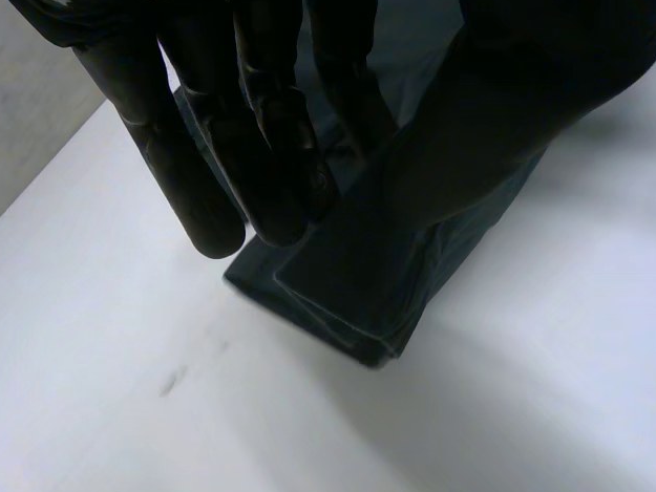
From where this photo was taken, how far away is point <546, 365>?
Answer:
203 mm
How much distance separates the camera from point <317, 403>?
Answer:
248 mm
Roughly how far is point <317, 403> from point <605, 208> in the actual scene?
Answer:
199 mm
